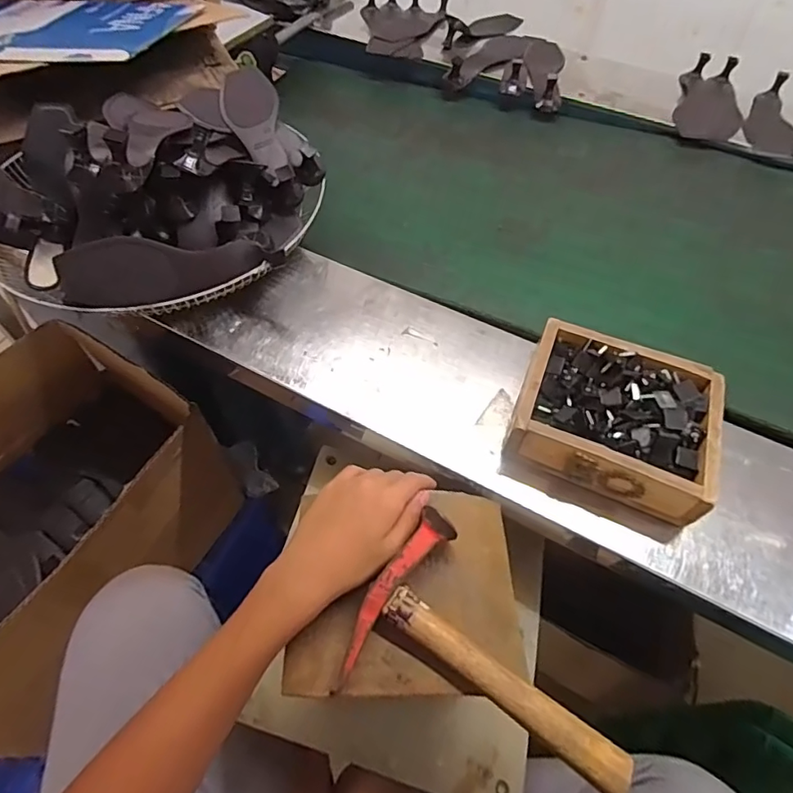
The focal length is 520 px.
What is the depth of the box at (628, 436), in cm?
53.1
